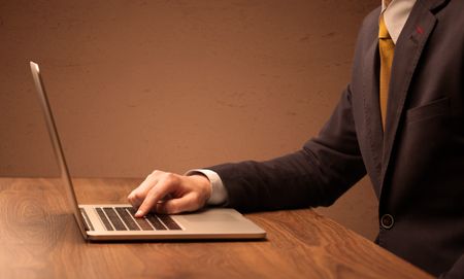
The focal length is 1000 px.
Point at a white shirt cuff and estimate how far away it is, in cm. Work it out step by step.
Position in the image: (214, 186)
Edge pixels: (200, 169), (224, 202)
Apparent span = √((224 − 200)² + (202 − 169)²) = 41 px
Actual span ≈ 5.9 cm
Depth = focal length × actual span ÷ apparent span = 1000 × 5.9 ÷ 41 = 143.9 cm
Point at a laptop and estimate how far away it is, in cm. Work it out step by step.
Position in the image: (125, 212)
Edge pixels: (55, 154), (263, 237)
Apparent span = √((263 − 55)² + (237 − 154)²) = 224 px
Actual span ≈ 28.3 cm
Depth = focal length × actual span ÷ apparent span = 1000 × 28.3 ÷ 224 = 126.3 cm
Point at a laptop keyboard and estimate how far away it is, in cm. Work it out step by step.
Position in the image: (132, 222)
Edge pixels: (98, 215), (181, 229)
Apparent span = √((181 − 98)² + (229 − 215)²) = 84 px
Actual span ≈ 10.9 cm
Depth = focal length × actual span ÷ apparent span = 1000 × 10.9 ÷ 84 = 129.8 cm
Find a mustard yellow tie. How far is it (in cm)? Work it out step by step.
Position in the image: (385, 66)
Edge pixels: (383, 14), (384, 129)
Apparent span = √((384 − 383)² + (129 − 14)²) = 115 px
Actual span ≈ 17.4 cm
Depth = focal length × actual span ÷ apparent span = 1000 × 17.4 ÷ 115 = 151.3 cm
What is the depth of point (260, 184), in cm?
148.7
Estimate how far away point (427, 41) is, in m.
1.405
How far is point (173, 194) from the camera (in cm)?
139.3
